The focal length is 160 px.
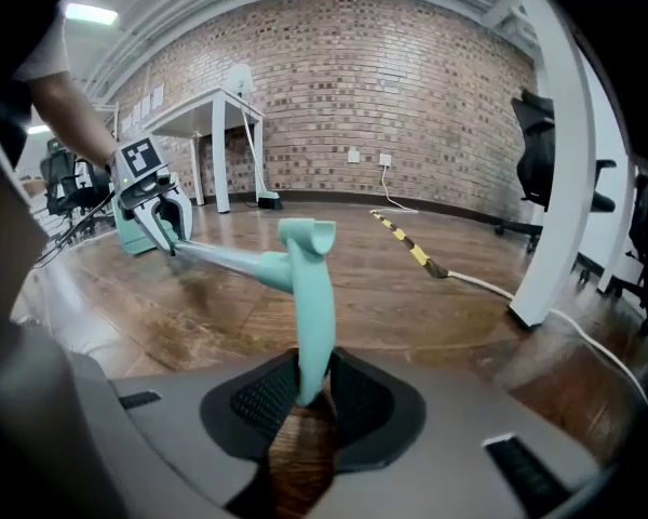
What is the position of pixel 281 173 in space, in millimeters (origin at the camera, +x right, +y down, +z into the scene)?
(-352, -719, 1242)

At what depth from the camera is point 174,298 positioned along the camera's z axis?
189 mm

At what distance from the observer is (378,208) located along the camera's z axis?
1.12m

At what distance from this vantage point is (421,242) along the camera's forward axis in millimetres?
460

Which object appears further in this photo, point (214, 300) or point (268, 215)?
point (268, 215)

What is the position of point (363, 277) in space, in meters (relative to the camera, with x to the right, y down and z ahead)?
(0.068, 0.030, 0.273)

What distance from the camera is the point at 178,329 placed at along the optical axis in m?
0.14

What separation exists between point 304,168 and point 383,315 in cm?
132.2

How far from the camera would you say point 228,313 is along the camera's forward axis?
0.18 m

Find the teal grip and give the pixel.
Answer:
[309, 304]

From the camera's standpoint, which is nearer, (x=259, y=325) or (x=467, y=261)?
(x=259, y=325)

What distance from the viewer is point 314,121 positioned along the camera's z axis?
1044 mm

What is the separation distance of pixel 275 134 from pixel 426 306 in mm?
1502

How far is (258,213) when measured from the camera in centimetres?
79.8

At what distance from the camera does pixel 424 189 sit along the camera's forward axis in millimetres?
1180

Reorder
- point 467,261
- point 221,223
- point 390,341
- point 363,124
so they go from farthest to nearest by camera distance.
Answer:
1. point 363,124
2. point 221,223
3. point 467,261
4. point 390,341

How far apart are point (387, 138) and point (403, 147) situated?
144mm

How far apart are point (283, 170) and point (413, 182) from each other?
41.99 inches
